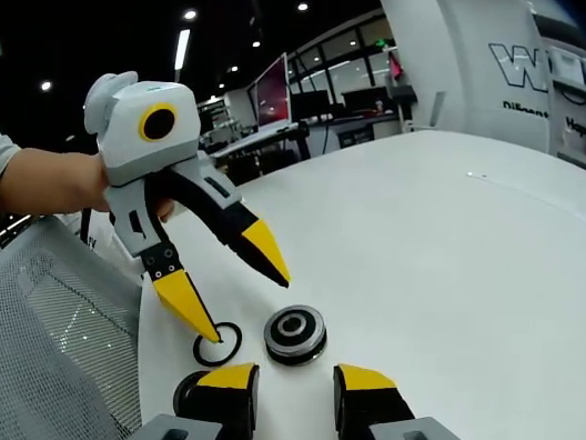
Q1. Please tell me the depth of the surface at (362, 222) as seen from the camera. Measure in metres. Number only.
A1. 0.278

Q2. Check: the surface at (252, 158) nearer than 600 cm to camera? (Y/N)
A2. Y

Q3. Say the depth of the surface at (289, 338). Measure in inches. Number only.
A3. 5.2

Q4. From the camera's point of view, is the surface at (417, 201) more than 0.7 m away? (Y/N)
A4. N

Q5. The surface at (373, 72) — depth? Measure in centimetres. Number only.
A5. 264.8

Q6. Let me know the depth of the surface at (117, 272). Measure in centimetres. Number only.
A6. 25.9

